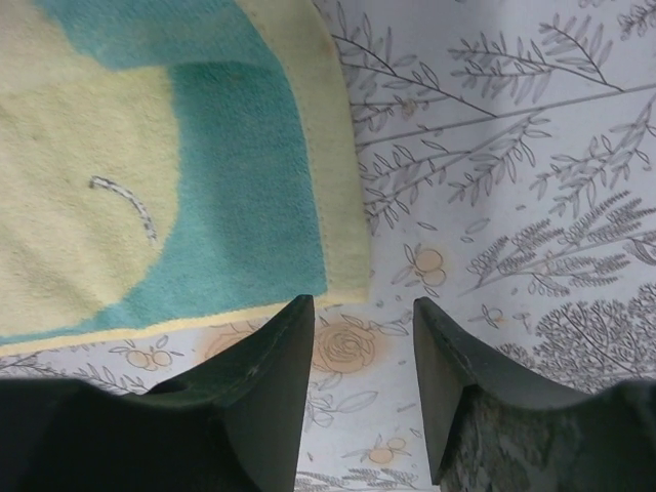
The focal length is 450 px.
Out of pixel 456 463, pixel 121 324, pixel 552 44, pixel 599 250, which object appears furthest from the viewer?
pixel 121 324

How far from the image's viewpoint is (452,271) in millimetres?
166

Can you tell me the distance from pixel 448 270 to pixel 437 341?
7.2 centimetres

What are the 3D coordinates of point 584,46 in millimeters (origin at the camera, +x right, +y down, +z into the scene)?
(79, -61, 130)

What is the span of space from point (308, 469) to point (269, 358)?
0.510 feet

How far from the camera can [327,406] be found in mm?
201

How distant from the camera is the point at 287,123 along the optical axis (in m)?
0.148

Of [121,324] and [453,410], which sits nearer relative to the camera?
[453,410]

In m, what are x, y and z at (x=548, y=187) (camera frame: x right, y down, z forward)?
(0.077, -0.021, 0.149)

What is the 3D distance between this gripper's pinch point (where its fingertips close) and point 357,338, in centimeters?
3.9

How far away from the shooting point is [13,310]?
0.189m

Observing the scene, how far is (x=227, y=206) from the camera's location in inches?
6.37

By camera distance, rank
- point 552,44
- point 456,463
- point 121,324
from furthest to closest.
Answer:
point 121,324 > point 552,44 > point 456,463

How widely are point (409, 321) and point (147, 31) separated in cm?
13.4

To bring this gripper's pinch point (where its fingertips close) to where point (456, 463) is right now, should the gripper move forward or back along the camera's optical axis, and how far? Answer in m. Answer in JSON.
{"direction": "back", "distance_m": 0.075}

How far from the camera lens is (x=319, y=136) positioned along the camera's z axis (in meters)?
0.149

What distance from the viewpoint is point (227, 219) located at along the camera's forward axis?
0.538 feet

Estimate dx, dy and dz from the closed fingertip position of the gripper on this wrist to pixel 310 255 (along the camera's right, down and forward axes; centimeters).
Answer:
(-1.8, -1.6, 1.9)

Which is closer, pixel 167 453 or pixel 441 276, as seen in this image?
pixel 167 453

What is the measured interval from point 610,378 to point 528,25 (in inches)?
5.88

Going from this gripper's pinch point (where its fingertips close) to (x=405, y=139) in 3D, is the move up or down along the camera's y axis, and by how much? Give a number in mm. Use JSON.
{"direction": "up", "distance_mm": 55}

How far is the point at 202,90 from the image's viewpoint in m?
0.145

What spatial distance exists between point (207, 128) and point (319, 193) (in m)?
0.042

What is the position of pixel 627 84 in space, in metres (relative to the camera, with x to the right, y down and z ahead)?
(0.095, -0.051, 0.133)

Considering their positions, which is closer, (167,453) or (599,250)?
(167,453)

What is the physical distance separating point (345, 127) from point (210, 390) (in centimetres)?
10.0

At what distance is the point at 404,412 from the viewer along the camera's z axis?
0.199 meters
